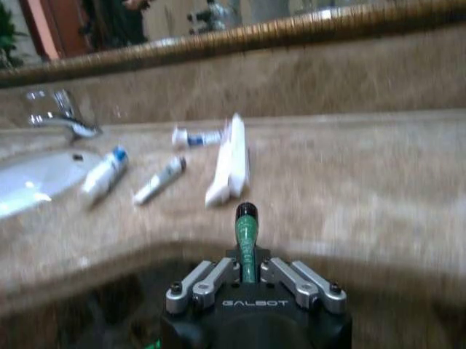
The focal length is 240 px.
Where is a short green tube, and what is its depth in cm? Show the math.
Location: (246, 240)
Endpoints: (237, 242), (255, 242)
Size in the image = 255 - 237 = 18 px
True size ≈ 1.8 cm
Depth = focal length * true size / size in the image = 240 * 1.8 / 18 = 24.0 cm
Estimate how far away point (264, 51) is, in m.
0.58
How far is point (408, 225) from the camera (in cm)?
28.6
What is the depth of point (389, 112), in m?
0.54
